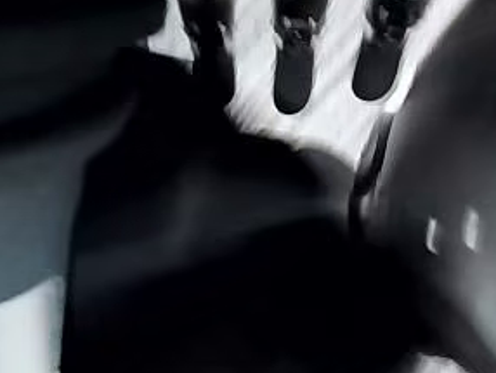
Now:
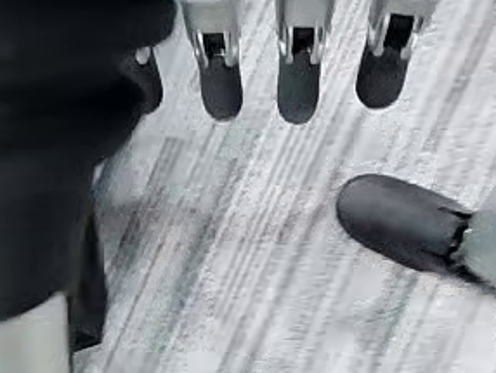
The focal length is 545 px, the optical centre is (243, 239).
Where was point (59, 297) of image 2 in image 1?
on the gripper
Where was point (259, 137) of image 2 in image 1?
hidden
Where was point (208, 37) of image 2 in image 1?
on the gripper
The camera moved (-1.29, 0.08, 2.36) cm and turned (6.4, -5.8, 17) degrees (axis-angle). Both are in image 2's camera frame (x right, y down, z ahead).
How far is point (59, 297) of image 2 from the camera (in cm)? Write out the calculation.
Same point in image 1: it moves with the camera, so can't triangulate
Estimated depth ~ 6.9 cm
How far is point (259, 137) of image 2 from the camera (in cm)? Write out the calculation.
Same point in image 1: hidden, so can't triangulate
Estimated depth ~ 51.9 cm
